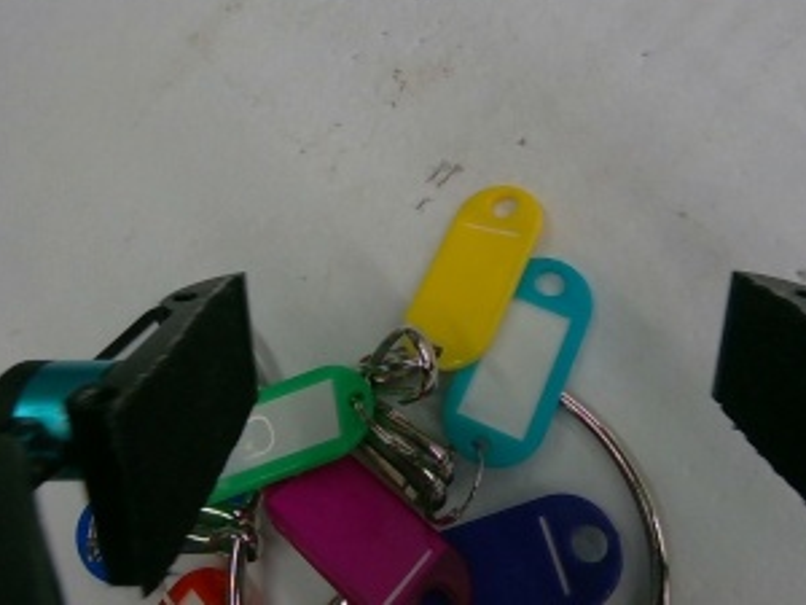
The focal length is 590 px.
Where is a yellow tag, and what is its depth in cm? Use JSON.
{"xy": [468, 283], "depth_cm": 12.9}
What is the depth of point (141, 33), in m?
0.19
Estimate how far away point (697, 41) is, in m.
0.14
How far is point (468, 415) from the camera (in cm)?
11.9
